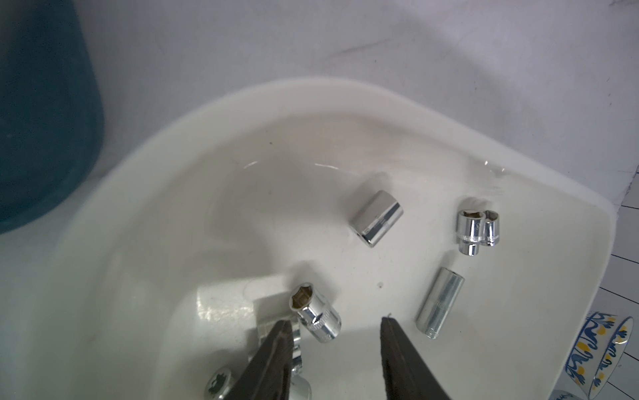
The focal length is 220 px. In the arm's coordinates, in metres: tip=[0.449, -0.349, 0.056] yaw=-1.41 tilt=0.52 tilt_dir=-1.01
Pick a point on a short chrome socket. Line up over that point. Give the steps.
Short chrome socket: pixel (309, 304)
Going straight down, the gripper lands at: (306, 293)
Gap right in the picture ≈ 0.001 m
Gap up in the picture ≈ -0.005 m
Picture right, in the arm's axes = (cos(yaw), sin(yaw)) = (cos(-1.41), sin(-1.41)) = (0.160, -0.987)
Picture up, in the arm's axes = (-sin(yaw), cos(yaw)) = (0.987, 0.160)
Move = gap right · picture right + gap up · picture up = 0.001 · (0.160, -0.987) + (-0.005) · (0.987, 0.160) = (-0.005, -0.002) m
Target = tip + move = (0.449, -0.349) + (-0.005, -0.002) = (0.444, -0.351) m
Length of the move = √((-0.005)² + (-0.002)²) = 0.005 m
Lined up to begin with (within 0.02 m)? 0.005 < 0.02, so yes
